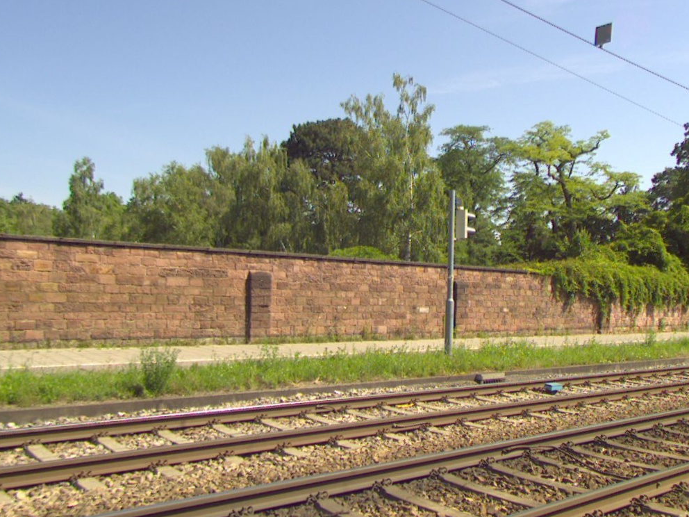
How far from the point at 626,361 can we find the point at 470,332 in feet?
20.0

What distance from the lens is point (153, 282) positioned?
14587 millimetres

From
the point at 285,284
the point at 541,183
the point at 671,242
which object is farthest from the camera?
the point at 541,183

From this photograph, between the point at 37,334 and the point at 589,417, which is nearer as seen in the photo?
the point at 589,417

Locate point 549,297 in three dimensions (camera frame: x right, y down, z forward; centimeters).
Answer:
(696, 128, 2309)

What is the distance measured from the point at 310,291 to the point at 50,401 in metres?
9.54

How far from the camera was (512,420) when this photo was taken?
8265 millimetres

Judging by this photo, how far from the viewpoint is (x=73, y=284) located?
13607 millimetres

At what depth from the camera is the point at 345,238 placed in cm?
4582

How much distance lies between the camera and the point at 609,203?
44.1 metres

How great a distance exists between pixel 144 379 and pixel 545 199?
4346 cm

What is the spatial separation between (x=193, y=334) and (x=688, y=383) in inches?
392

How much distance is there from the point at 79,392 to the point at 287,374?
2.88 metres

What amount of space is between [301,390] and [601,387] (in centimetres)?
574

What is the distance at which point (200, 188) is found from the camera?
6442cm

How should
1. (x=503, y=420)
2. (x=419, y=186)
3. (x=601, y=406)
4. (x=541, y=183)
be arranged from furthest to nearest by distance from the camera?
(x=541, y=183)
(x=419, y=186)
(x=601, y=406)
(x=503, y=420)

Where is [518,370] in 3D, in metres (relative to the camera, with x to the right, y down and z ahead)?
(3.24, 1.99, 12.62)

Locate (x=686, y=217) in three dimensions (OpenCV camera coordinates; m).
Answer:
(16.00, -1.82, 31.91)

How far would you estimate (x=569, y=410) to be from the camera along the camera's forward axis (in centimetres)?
921

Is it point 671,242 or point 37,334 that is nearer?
point 37,334

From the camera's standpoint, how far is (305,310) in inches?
667

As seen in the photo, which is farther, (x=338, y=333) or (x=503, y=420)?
(x=338, y=333)

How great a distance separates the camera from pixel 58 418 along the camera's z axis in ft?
24.9
